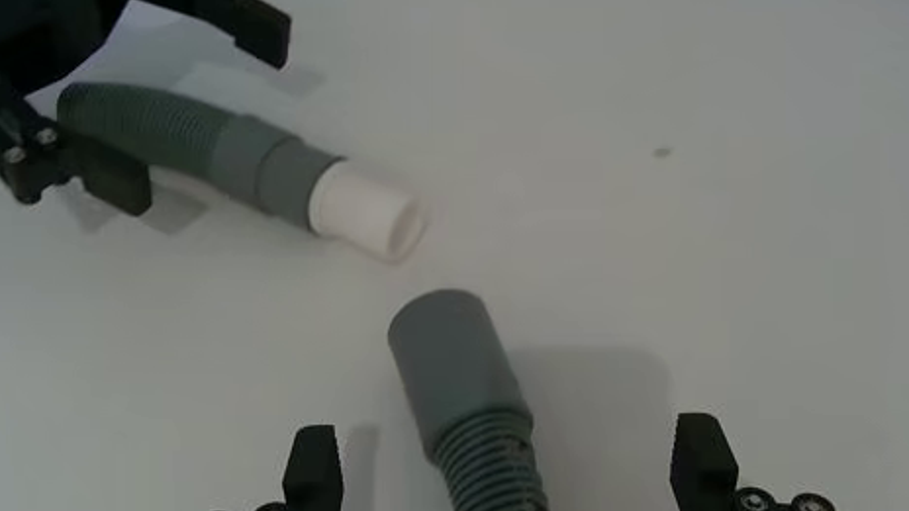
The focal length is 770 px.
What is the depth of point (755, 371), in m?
0.198
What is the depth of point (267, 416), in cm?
20.1
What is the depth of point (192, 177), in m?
0.234
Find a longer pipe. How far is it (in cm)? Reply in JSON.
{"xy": [492, 484], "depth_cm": 16.1}
